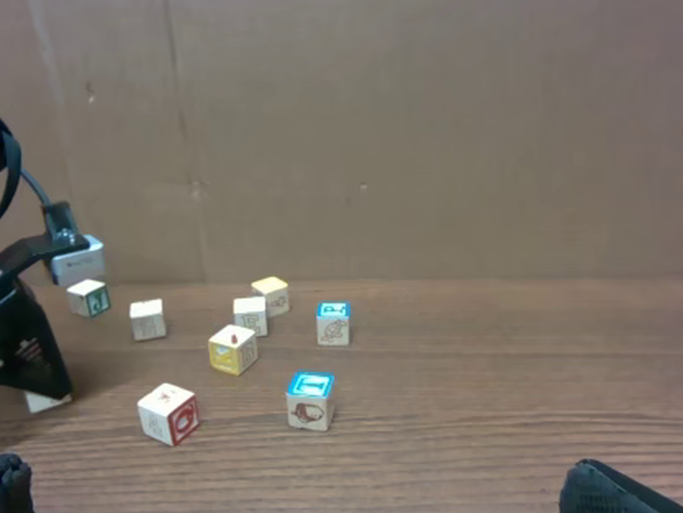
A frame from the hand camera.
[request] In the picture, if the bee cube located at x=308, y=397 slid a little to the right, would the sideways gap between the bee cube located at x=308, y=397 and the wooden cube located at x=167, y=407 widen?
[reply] yes
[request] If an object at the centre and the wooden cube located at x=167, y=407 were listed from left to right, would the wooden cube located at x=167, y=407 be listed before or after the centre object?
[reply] before
